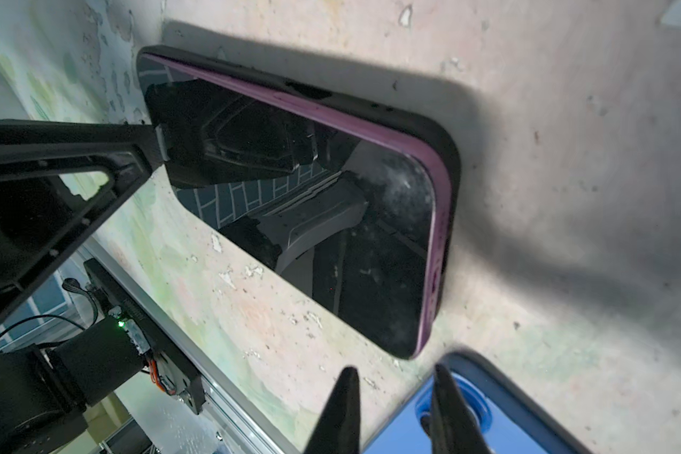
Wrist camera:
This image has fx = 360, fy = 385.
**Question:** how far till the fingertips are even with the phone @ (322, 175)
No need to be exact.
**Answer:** 3 cm from the fingertips.

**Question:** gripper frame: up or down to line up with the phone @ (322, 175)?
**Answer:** Move up.

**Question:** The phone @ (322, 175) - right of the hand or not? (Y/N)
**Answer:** N

